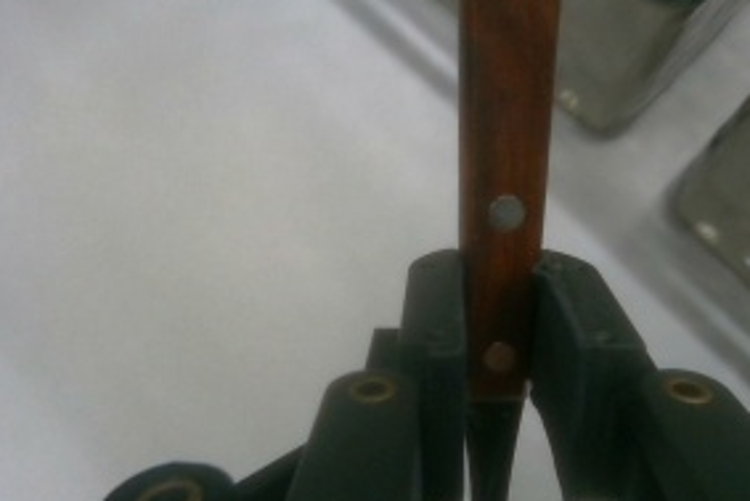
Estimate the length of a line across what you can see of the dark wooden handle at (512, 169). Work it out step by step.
Physical span ≈ 1.2 cm
Edges: (462, 169), (547, 169)
Span in the image = 547 - 462 = 85 px
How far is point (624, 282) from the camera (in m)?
0.186
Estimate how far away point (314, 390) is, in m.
0.184
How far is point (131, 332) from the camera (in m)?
0.191
